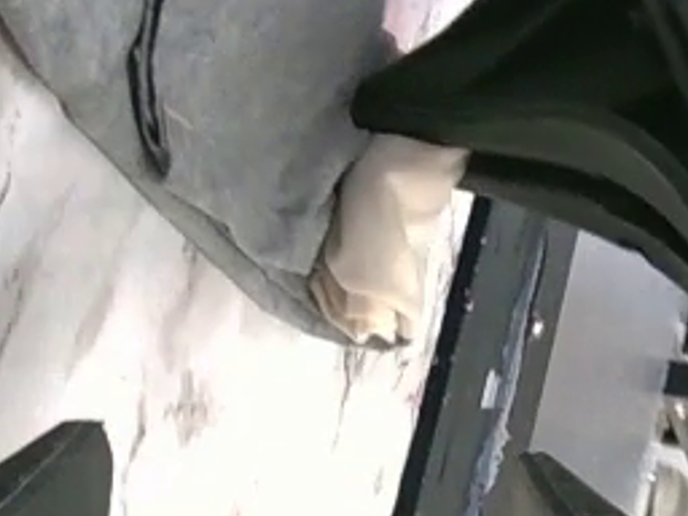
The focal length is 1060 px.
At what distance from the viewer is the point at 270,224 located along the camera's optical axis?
0.758ft

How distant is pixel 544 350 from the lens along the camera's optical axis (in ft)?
1.616

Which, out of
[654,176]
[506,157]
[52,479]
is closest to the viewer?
[52,479]

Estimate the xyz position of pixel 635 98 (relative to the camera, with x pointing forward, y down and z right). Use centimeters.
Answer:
(20.9, -3.1, 5.7)

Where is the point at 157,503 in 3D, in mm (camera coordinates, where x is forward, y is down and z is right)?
(224, 53, -40)

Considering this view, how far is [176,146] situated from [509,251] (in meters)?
0.255

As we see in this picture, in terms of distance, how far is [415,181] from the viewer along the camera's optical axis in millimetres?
251

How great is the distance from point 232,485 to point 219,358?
35 millimetres

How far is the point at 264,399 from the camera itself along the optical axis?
26.1cm

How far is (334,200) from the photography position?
0.251 metres

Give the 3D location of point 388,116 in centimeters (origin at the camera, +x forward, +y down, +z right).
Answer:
(25.1, -3.3, 1.0)

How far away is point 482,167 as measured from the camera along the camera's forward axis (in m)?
0.257

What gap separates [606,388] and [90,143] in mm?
510

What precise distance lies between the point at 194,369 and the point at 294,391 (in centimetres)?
4.9

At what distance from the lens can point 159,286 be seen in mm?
215

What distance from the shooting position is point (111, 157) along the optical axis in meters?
0.194

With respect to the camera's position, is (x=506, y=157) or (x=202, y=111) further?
(x=506, y=157)

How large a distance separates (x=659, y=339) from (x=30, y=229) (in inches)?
27.43

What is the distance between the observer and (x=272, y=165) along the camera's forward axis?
0.756 feet

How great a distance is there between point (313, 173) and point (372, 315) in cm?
3.6

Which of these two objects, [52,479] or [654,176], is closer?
[52,479]

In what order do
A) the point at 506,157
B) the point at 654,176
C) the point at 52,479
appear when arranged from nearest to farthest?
the point at 52,479 < the point at 654,176 < the point at 506,157
